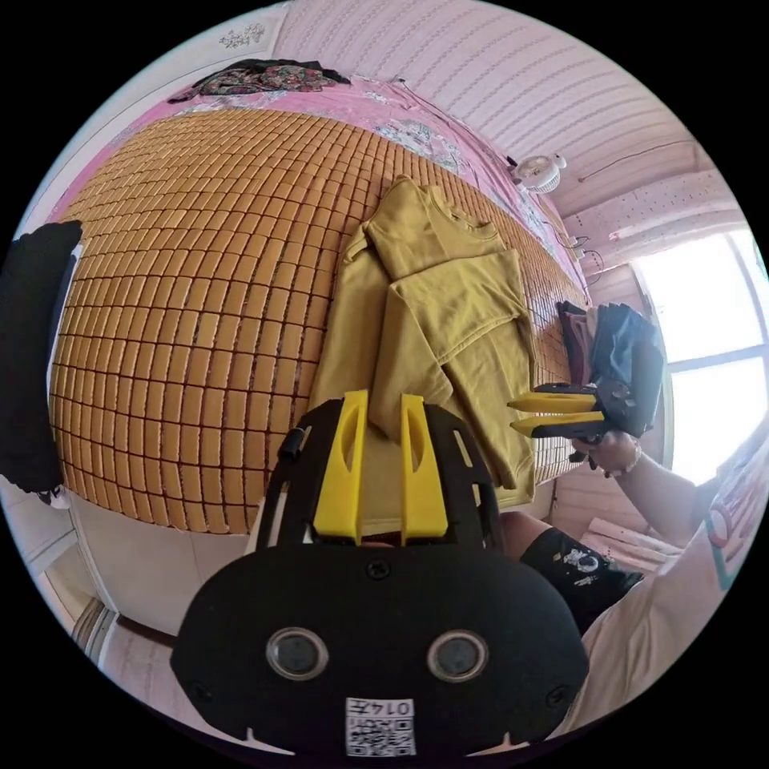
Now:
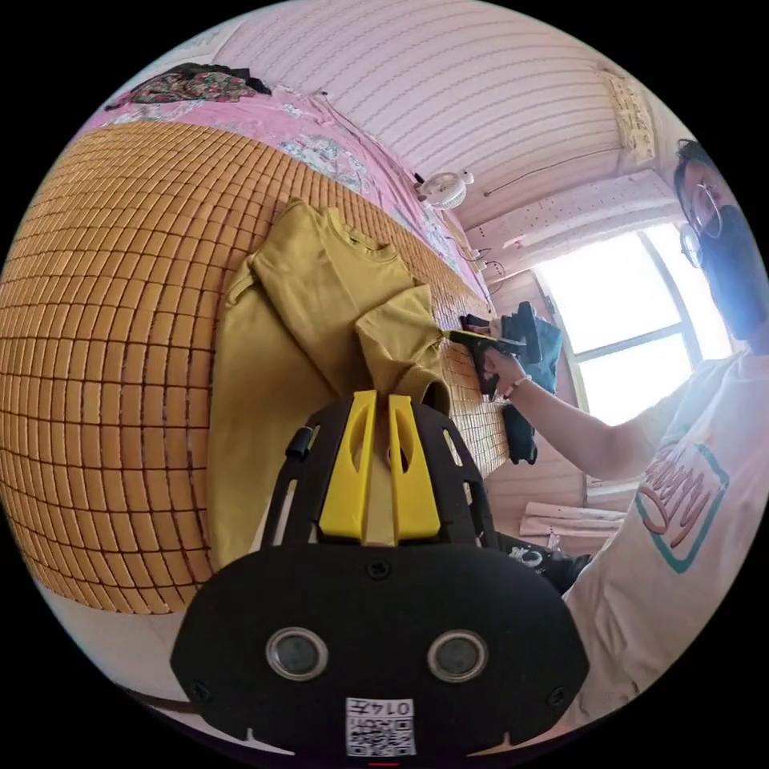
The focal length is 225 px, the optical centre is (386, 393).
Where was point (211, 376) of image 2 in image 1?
[326, 320]
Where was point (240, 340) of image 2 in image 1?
[354, 293]
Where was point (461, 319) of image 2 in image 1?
[558, 305]
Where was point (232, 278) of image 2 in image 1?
[349, 240]
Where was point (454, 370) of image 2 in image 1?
[547, 355]
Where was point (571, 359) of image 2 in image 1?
[664, 366]
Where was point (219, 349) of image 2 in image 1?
[336, 298]
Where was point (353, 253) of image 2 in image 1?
[455, 228]
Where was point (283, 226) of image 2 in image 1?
[392, 199]
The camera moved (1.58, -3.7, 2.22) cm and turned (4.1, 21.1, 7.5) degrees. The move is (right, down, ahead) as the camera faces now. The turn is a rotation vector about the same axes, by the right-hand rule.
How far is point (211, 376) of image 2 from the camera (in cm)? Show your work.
Same point in image 1: (326, 320)
Lens distortion: too large to triangulate
Estimated depth ≈ 19.4 cm
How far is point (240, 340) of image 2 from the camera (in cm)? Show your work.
Same point in image 1: (354, 293)
Lens distortion: too large to triangulate
Estimated depth ≈ 22.2 cm
